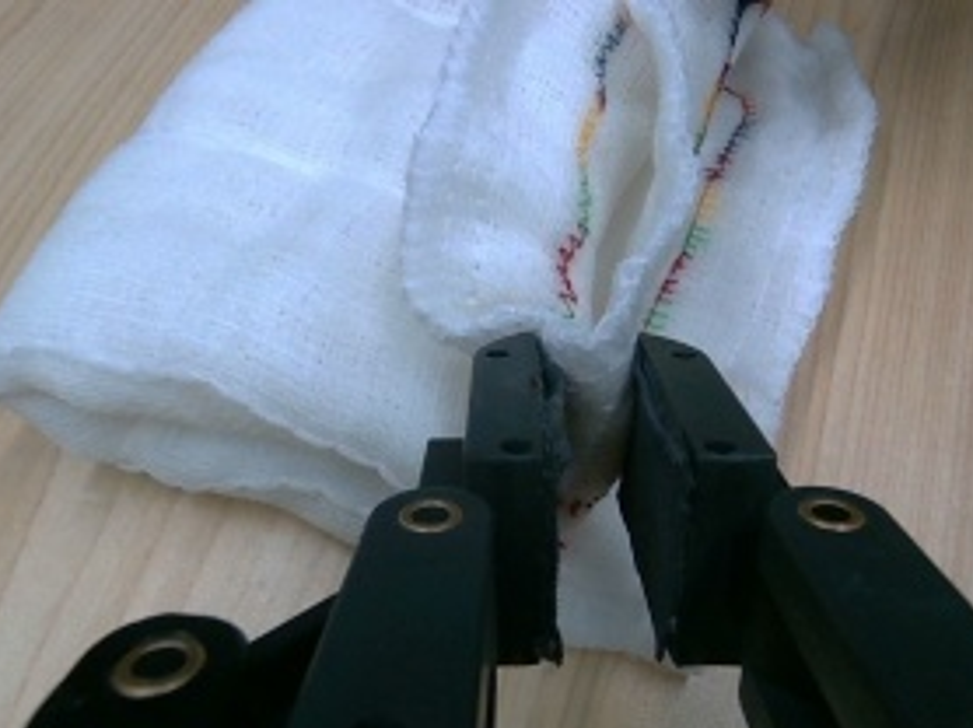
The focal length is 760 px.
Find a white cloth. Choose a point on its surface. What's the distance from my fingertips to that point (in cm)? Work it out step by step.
Where the fingertips would meet: at (600, 434), depth ≈ 11.2 cm
White cloth: at (369, 257), depth ≈ 12.3 cm
Forward = object depth - fingertip depth = 12.3 - 11.2 = 1.1 cm
Right of the fingertips ≈ -3.6 cm
Down from the fingertips ≈ -2.8 cm
Total distance = sqrt(forward^2 + right^2 + down^2) = sqrt(1.1^2 + (-3.6)^2 + (-2.8)^2) = 4.7 cm
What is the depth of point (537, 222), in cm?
10.5
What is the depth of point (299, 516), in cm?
13.3
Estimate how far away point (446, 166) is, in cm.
9.8
